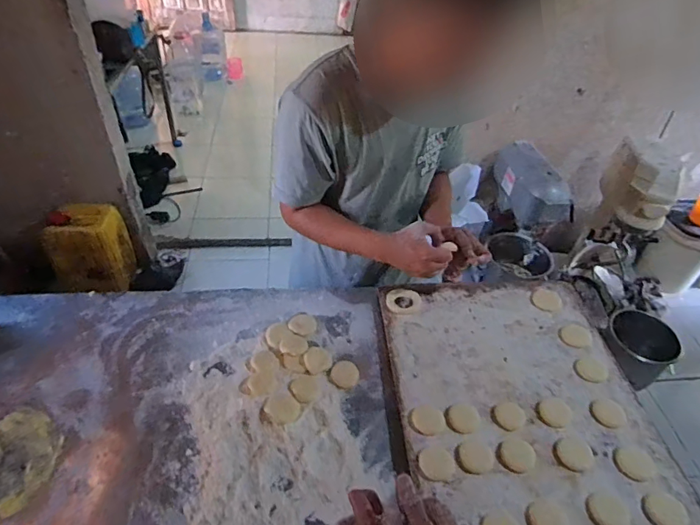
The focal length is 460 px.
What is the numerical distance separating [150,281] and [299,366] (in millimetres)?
1440

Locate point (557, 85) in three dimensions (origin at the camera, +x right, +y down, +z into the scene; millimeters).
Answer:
(786, -672, 1734)

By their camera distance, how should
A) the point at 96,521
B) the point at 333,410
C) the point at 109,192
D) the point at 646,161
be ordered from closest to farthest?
the point at 96,521, the point at 333,410, the point at 646,161, the point at 109,192

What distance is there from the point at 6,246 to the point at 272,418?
1.73m

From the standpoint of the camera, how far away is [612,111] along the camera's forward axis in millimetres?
1774

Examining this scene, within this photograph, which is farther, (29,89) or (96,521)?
(29,89)

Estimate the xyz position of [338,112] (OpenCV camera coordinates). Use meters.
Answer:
(-0.020, -0.262, 0.800)

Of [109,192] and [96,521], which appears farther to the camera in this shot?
[109,192]

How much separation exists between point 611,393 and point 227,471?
665mm

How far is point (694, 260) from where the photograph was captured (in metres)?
2.28

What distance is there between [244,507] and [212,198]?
6.566 ft

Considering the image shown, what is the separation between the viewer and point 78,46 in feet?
5.11

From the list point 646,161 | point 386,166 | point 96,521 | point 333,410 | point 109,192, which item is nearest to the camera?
point 96,521

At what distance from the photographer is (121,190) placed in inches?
72.34

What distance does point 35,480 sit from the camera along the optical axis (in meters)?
0.66

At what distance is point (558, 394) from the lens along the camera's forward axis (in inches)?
31.49

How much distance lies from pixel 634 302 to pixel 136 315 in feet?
7.08

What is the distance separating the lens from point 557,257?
2.14 meters

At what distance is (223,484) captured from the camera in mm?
670

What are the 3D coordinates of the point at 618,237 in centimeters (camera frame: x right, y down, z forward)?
(119.8, -11.3, 203.7)

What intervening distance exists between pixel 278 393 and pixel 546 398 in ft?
1.51

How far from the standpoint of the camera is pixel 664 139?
72.45 inches
